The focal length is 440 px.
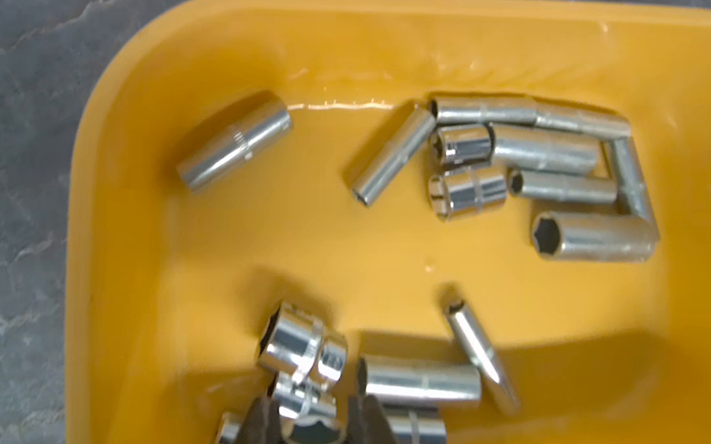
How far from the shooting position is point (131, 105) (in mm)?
115

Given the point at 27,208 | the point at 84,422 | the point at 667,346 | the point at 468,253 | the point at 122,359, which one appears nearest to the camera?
the point at 84,422

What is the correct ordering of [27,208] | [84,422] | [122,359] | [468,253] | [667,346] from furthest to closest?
[667,346], [468,253], [27,208], [122,359], [84,422]

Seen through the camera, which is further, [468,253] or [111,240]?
[468,253]

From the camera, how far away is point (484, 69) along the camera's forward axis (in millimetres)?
173

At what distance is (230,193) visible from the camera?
17.2 cm

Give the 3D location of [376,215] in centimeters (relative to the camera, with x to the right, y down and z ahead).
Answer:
(0.8, -0.3, 18.9)

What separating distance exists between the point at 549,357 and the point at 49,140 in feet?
0.75

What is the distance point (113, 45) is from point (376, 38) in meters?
0.11

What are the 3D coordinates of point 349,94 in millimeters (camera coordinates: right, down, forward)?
(-3, -50, 180)

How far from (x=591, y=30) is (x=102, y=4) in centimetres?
18.4

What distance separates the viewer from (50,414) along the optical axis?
16.2 centimetres

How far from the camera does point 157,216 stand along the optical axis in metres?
0.16

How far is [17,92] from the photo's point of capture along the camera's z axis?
154mm

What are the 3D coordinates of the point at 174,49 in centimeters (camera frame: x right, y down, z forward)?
(-5.1, -4.5, 11.4)

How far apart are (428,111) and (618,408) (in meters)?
0.15

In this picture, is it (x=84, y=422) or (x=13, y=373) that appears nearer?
(x=84, y=422)

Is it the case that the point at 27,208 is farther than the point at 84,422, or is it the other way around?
the point at 27,208

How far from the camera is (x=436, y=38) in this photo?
143 mm

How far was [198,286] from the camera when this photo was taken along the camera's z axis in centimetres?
17.0

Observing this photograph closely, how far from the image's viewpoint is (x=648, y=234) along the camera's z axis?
203mm

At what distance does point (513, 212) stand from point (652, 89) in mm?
73

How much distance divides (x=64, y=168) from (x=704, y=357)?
0.896 feet
